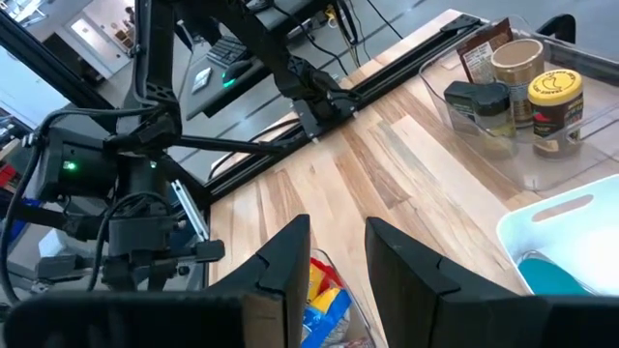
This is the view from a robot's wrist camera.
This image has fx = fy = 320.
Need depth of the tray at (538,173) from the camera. 402 mm.
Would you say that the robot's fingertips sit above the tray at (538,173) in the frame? No.
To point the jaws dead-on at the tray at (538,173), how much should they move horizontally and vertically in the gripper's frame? Right 284 mm / down 82 mm.
